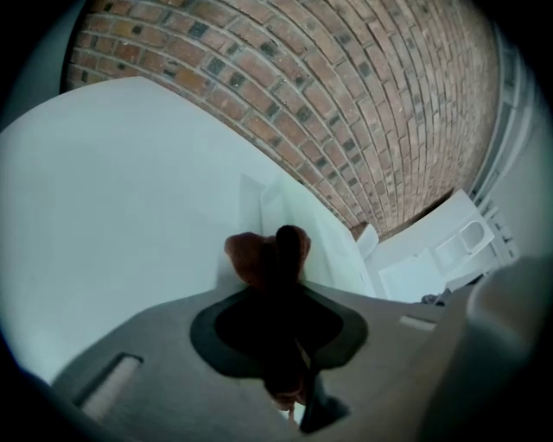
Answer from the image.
depth at the spot at (277, 114) ... 310 mm
camera depth of the spot at (391, 185) ... 567 mm
the spot at (202, 292) range from camera ... 96 mm
farthest of the spot at (185, 269) and the spot at (179, 177) ... the spot at (179, 177)
closer one (the spot at (357, 161), the cloth at (263, 255)) ... the cloth at (263, 255)
